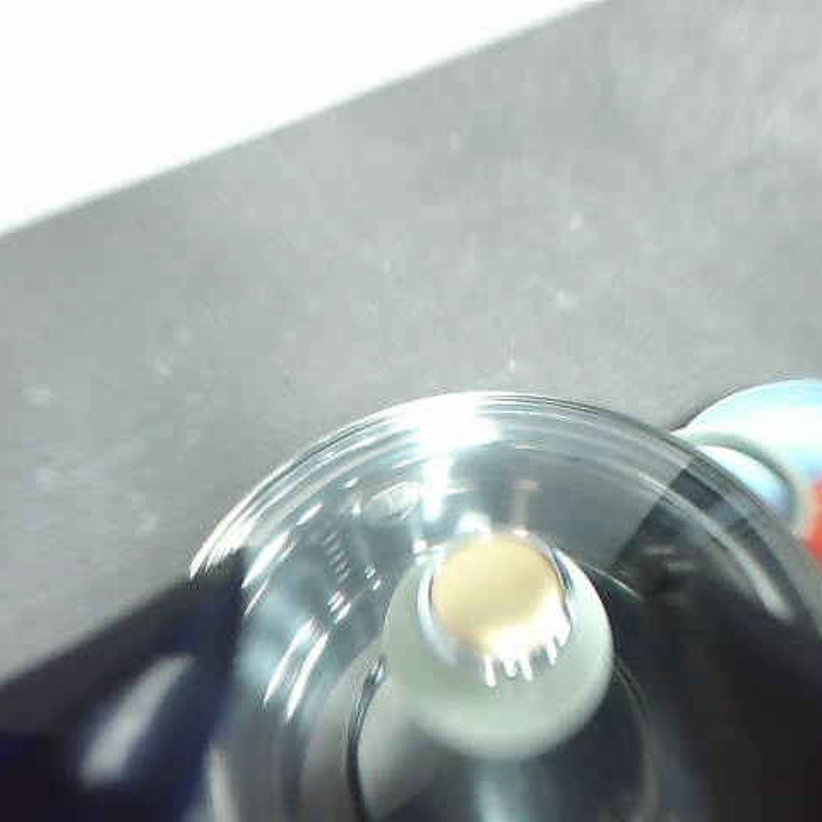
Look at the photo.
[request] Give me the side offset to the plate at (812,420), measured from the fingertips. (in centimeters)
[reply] Right by 23.6 centimeters
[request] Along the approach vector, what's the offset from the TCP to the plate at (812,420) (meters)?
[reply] ~0.354 meters
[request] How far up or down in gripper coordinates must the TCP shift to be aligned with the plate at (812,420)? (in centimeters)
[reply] Down by 10.9 centimeters
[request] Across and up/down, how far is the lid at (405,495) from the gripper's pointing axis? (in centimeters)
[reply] Left by 1.8 centimeters, down by 8.5 centimeters
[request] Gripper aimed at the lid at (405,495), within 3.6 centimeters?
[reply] No
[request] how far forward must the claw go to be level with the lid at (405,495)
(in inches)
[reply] ~7.8 inches
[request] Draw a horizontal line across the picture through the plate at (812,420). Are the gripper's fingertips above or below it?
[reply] Below
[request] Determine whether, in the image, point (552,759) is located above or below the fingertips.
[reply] Below
